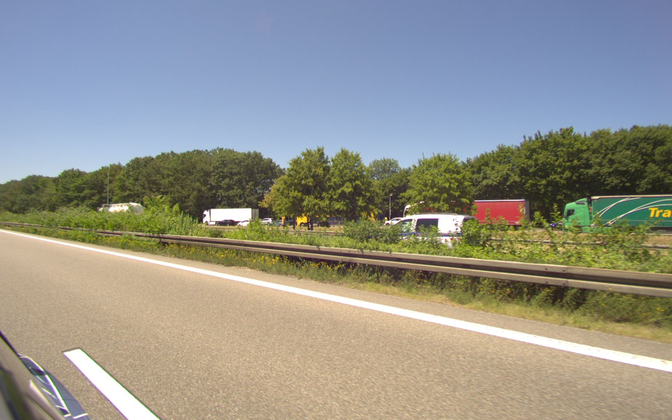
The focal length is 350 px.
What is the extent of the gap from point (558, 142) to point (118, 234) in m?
55.8

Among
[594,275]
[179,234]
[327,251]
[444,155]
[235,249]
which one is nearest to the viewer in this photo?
[594,275]

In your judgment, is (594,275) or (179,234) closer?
(594,275)

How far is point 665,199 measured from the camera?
35.2 meters

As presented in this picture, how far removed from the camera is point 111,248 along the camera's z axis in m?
15.7

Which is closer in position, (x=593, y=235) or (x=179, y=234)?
(x=593, y=235)

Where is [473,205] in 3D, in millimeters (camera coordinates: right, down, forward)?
(13983, -448, 36149)

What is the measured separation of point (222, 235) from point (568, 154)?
2088 inches

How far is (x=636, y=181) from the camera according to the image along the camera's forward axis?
44.5 m

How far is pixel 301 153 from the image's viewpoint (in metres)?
44.1

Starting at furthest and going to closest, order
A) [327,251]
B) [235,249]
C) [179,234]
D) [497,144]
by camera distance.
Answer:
[497,144] > [179,234] > [235,249] > [327,251]

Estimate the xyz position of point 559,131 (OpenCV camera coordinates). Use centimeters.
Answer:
(3361, -1153, 5341)

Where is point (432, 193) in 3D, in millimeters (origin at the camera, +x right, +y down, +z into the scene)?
(9374, -1585, 34558)

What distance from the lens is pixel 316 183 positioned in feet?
138

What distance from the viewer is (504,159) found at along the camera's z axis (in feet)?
184

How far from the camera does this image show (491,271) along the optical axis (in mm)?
5824

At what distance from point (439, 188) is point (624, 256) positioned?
101 feet

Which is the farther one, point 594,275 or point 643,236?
point 643,236

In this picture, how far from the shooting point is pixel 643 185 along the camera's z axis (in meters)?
43.9

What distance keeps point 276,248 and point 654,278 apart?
24.6ft

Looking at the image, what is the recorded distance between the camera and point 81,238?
19.5m

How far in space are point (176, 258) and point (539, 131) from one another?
5430 cm

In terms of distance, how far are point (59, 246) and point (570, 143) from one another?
57.3 m
